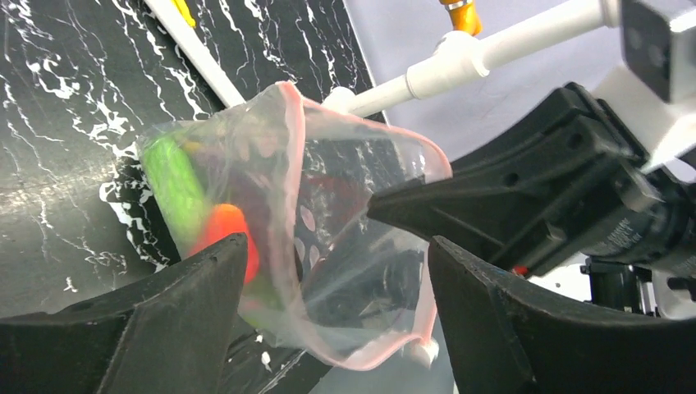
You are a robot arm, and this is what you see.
Input: What is the lateral distance, with direction, from the gripper tips to the white pipe near column 208, row 67?
Output: left: 16.8 cm
Input: Relative to my fingertips, how far to the side is the bag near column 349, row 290?
Output: right: 0.7 cm
Input: Along the approach direction, how far must the gripper still advance to reach the bag?
Output: 1.8 cm
